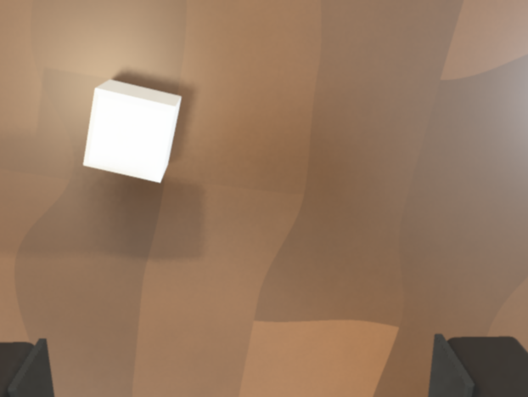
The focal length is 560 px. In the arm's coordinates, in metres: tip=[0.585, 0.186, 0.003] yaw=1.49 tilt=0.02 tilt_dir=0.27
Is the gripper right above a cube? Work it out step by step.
Cube: pixel (131, 130)
Going straight down, the gripper lands at: (237, 251)
Gap right in the picture ≈ -0.025 m
Gap up in the picture ≈ 0.041 m
Picture right, in the arm's axes = (cos(yaw), sin(yaw)) = (cos(1.49), sin(1.49)) = (0.081, 0.997)
Picture up, in the arm's axes = (-sin(yaw), cos(yaw)) = (-0.997, 0.081)
Move = gap right × picture right + gap up × picture up = -0.025 × (0.081, 0.997) + 0.041 × (-0.997, 0.081) = (-0.043, -0.022) m
Target = tip + move = (0.585, 0.186) + (-0.043, -0.022) = (0.542, 0.164) m
Length of the move = √((-0.043)² + (-0.022)²) = 0.048 m
Lined up (within 0.02 m)? 0.048 ≥ 0.02, so no
